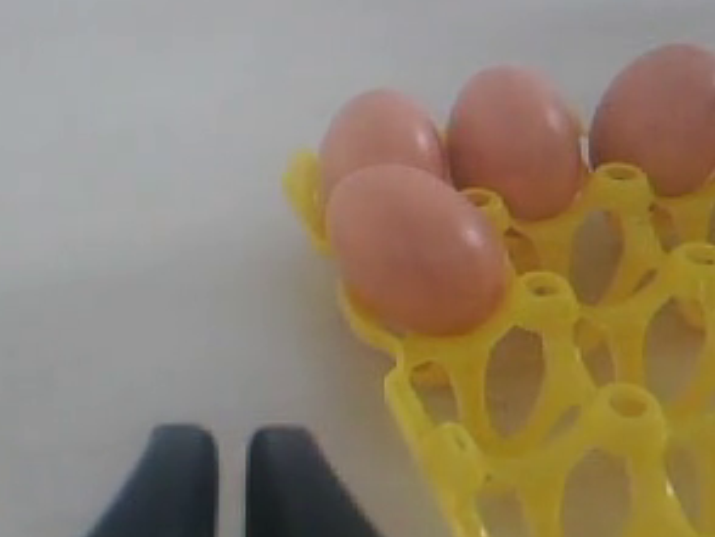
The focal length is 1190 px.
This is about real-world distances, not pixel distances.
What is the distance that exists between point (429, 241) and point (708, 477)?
0.063m

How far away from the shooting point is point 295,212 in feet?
0.914

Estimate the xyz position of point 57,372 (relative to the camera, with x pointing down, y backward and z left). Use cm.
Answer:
(2.3, -25.5, 6.5)

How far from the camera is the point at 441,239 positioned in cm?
22.8

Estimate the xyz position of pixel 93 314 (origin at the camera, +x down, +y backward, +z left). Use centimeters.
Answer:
(1.1, -27.1, 6.1)

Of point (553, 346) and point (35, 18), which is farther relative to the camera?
point (35, 18)

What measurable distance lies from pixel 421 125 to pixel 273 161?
0.068 metres

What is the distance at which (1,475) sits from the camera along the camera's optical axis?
0.766 ft

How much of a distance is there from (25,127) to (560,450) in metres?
0.193

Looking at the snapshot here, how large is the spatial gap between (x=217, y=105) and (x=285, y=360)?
111mm

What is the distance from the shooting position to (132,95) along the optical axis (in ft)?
1.140

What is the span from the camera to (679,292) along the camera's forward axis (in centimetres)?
24.0

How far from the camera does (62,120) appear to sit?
1.106 feet

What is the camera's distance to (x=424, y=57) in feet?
1.192

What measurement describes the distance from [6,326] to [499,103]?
12.1cm

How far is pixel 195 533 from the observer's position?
93 millimetres

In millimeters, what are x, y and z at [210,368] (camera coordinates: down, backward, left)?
(22, -256, 32)

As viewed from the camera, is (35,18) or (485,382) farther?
(35,18)

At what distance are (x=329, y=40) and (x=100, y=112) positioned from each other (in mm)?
78

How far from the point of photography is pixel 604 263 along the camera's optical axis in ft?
0.869
